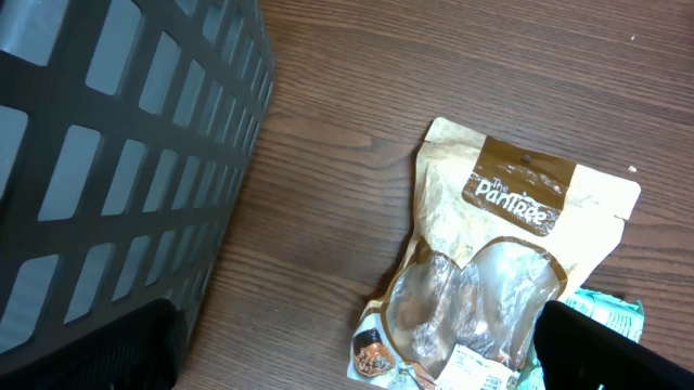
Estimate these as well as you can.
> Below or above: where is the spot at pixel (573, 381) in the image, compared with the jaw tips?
The spot at pixel (573, 381) appears below the jaw tips in the image.
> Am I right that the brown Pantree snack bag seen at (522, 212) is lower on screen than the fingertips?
No.
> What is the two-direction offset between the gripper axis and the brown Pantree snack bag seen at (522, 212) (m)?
Shift 0.130 m right and 0.054 m down.
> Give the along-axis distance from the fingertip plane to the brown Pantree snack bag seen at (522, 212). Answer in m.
Around 0.159 m to go.
